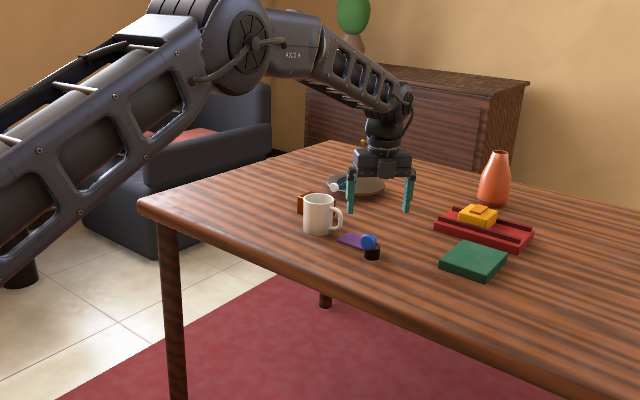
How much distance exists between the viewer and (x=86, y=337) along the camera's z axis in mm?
2128

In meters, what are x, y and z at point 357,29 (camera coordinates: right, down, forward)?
(0.228, -1.036, 3.170)

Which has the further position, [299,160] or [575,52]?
[575,52]

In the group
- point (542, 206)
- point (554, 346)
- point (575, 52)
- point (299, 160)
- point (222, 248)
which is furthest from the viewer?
point (575, 52)

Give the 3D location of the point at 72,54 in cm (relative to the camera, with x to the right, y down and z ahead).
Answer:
(-141.9, -83.4, 299.1)

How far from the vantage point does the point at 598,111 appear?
2968mm

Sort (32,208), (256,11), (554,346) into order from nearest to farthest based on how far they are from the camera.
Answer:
(32,208), (256,11), (554,346)

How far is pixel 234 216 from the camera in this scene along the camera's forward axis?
138.8cm

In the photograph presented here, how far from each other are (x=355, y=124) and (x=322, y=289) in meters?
2.148

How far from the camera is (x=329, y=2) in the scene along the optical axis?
12.599ft

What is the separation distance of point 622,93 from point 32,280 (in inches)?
126.29

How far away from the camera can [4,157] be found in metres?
0.382

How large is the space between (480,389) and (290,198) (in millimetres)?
1045

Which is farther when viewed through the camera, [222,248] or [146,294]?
[146,294]

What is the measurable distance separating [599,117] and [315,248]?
2438 mm

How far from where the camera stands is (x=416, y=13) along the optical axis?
346.1 centimetres

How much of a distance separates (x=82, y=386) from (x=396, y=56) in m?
2.798

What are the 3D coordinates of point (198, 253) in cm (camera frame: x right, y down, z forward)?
(-66.4, 29.2, 285.1)

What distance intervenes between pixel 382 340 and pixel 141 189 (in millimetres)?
1382

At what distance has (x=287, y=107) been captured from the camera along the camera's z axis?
435.4 centimetres

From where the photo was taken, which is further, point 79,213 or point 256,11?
point 256,11

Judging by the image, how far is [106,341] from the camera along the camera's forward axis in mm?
2110

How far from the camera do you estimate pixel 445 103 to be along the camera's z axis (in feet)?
9.110
